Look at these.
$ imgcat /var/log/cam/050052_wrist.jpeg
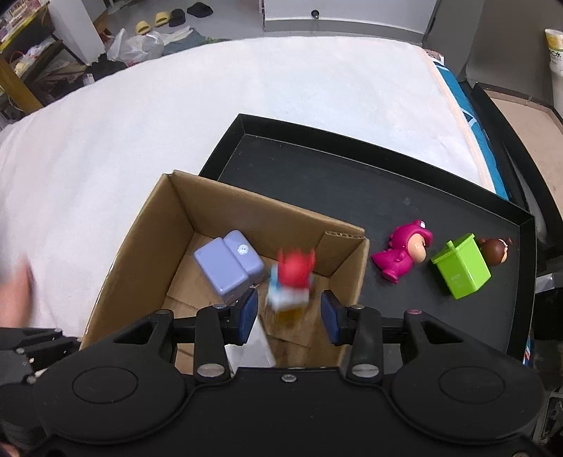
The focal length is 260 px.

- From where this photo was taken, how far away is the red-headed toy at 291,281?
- 20.2 cm
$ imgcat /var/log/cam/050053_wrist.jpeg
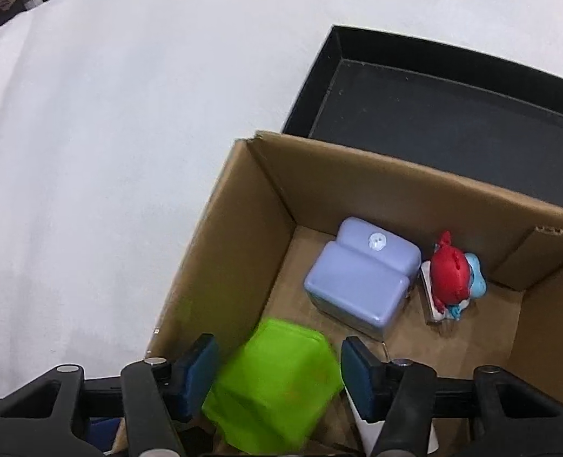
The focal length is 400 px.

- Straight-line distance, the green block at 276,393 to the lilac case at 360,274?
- 6.5 cm
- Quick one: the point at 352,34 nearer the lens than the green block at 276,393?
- no
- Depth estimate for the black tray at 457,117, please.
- 25.3 cm
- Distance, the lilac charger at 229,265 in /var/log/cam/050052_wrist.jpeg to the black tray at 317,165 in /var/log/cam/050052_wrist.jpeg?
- 16.2 cm
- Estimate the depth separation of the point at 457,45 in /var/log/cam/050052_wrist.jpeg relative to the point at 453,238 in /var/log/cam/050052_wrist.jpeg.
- 54.2 cm
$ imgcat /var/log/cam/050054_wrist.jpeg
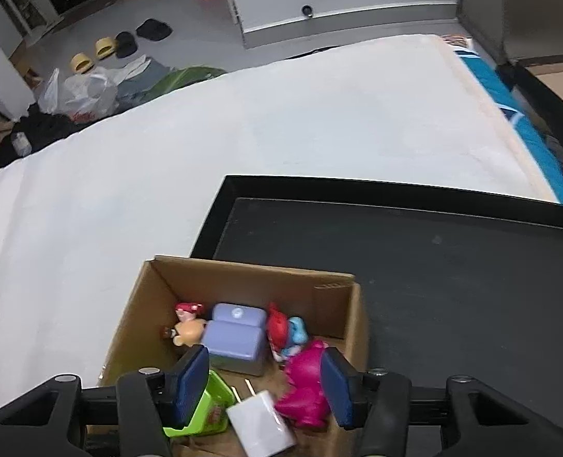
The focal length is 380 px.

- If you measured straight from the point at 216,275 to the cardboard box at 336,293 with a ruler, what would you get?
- 8.5 cm
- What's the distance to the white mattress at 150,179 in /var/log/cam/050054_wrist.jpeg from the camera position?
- 47.4 cm
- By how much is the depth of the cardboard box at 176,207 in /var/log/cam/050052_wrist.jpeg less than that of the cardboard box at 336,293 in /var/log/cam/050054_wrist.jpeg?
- 3.6 cm
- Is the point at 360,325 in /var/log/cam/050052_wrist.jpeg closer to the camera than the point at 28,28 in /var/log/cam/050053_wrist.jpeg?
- yes
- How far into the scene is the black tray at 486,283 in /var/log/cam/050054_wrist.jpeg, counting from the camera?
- 31.2 cm
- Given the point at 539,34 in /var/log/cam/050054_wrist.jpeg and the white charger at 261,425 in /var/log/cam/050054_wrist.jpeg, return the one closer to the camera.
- the white charger at 261,425 in /var/log/cam/050054_wrist.jpeg
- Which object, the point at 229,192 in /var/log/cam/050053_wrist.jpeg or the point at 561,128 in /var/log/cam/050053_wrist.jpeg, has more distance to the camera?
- the point at 561,128 in /var/log/cam/050053_wrist.jpeg
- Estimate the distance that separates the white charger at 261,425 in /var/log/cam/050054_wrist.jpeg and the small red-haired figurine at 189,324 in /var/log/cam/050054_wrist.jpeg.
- 9.6 cm
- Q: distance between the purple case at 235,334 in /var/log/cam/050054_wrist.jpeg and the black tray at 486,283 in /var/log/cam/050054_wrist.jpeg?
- 22.5 cm
